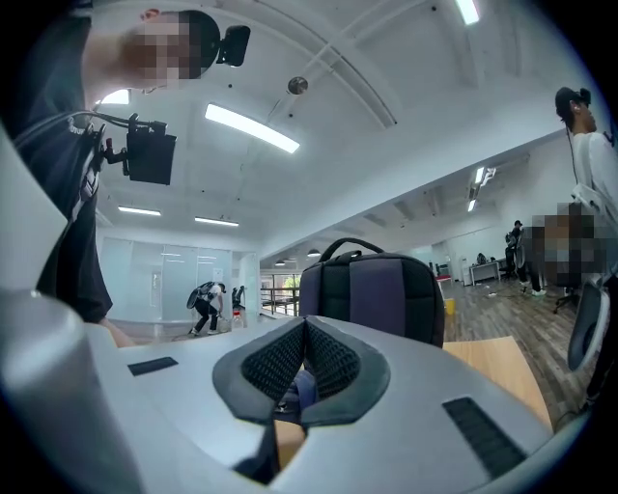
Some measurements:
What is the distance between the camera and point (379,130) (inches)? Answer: 80.0in.
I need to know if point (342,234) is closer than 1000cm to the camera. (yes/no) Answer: Yes.
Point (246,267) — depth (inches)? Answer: 206.5in.
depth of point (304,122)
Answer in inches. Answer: 81.8in.
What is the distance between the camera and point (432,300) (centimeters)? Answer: 16.5cm.
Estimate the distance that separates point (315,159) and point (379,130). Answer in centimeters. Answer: 142.9cm.
